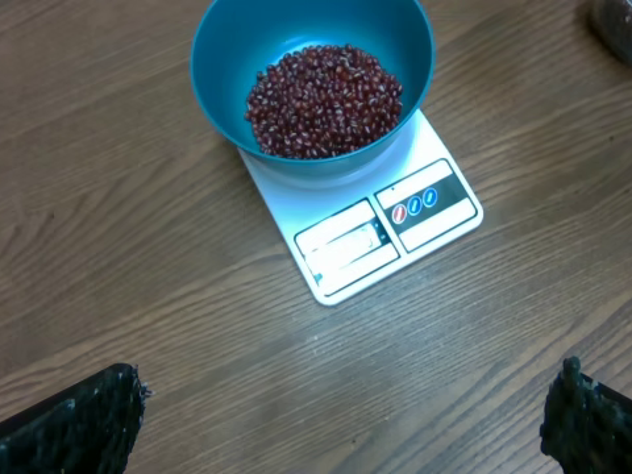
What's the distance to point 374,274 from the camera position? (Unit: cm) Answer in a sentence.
The range from the camera to point 374,274 is 33.5 centimetres.

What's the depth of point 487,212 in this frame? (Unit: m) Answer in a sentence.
The camera sees point 487,212 at a depth of 0.353 metres.

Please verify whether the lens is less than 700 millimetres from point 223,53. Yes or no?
Yes.

